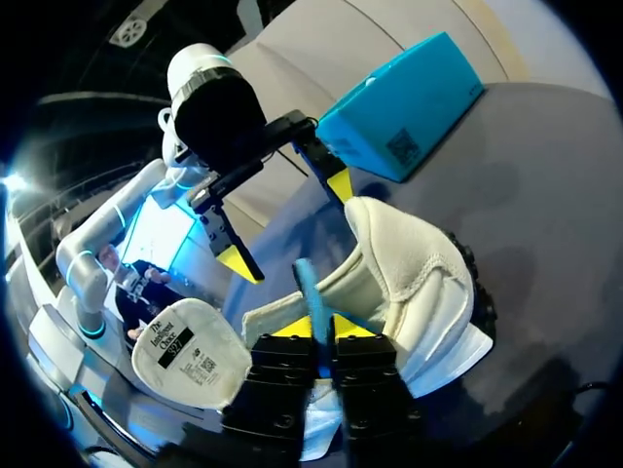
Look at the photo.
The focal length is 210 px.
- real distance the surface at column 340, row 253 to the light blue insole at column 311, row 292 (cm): 19.3
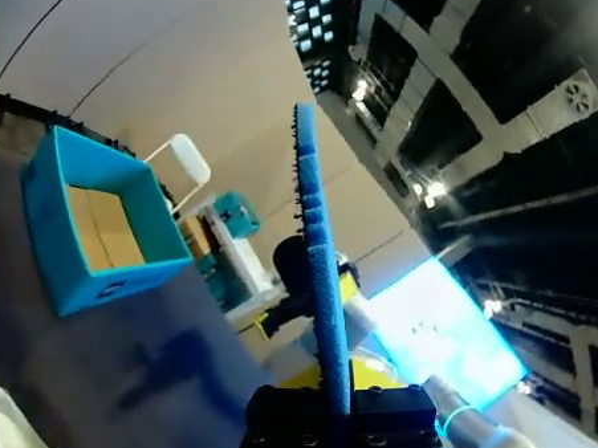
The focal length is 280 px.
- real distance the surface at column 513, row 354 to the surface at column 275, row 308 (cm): 157.7
